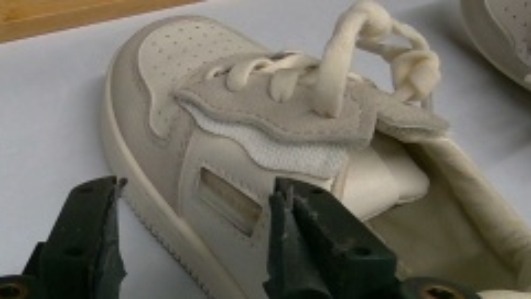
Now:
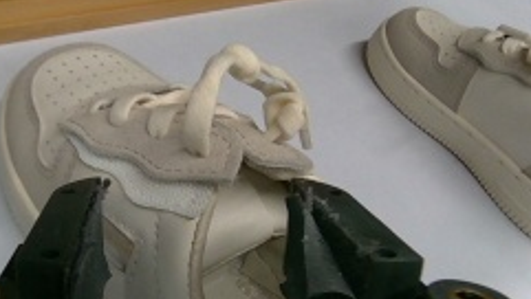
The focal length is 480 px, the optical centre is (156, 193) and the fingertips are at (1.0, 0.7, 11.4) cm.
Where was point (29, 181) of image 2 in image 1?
[141, 152]
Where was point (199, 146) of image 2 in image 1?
[330, 106]
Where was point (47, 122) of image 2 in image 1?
[157, 92]
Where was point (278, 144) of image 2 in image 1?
[409, 104]
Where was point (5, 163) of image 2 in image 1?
[113, 136]
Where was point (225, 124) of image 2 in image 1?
[352, 85]
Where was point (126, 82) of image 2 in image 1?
[232, 51]
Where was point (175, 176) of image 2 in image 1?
[304, 138]
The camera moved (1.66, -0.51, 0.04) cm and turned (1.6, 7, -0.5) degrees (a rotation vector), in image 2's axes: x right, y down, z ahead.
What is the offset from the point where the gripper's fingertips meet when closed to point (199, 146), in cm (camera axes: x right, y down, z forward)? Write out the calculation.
In image 1: (330, 106)
Lens distortion: small
With the camera's turn undone = (330, 106) rotated by (-1.6, -7, 0.5) degrees = (266, 124)
Parallax in x = 266 − 199 = 67 px
Pixels from centre = 266 − 156 = 110 px
Depth = (focal length × move right − pixels from centre × move ahead) ÷ parallax = (480 × 1.66 − 110 × 0.04) ÷ 67 = (796.8 − 4.4) ÷ 67 = 792.4 ÷ 67 = 11.8 cm
Right of the camera = (x − centre x) × depth ÷ focal length = (199 − 156) × 11.8 ÷ 480 = 1.1 cm
Down from the camera = (y − centre y) × depth ÷ focal length = (146 − 193) × 11.8 ÷ 480 = -1.2 cm
Offset = (right, down, depth) − fingertips = (1.1, -1.2, 11.8) − (1.0, 0.7, 11.4) = (0.1, -1.9, 0.4) cm
Between the fingers? maybe
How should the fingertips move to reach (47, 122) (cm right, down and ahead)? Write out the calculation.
In image 1: (157, 92)
Lens distortion: small
With the camera's turn undone = (157, 92) rotated by (-1.6, -7, 0.5) degrees = (99, 105)
Parallax in x = 99 − 47 = 52 px
Pixels from centre = 99 − 156 = -57 px
Depth = (focal length × move right − pixels from centre × move ahead) ÷ parallax = (480 × 1.66 − (-57) × 0.04) ÷ 52 = (796.8 − (-2.28)) ÷ 52 = 799.08 ÷ 52 = 15.4 cm
Right of the camera = (x − centre x) × depth ÷ focal length = (47 − 156) × 15.4 ÷ 480 = -3.5 cm
Down from the camera = (y − centre y) × depth ÷ focal length = (122 − 193) × 15.4 ÷ 480 = -2.3 cm
Offset = (right, down, depth) − fingertips = (-3.5, -2.3, 15.4) − (1.0, 0.7, 11.4) = (-4.5, -3.0, 4.0) cm
Between the fingers? no
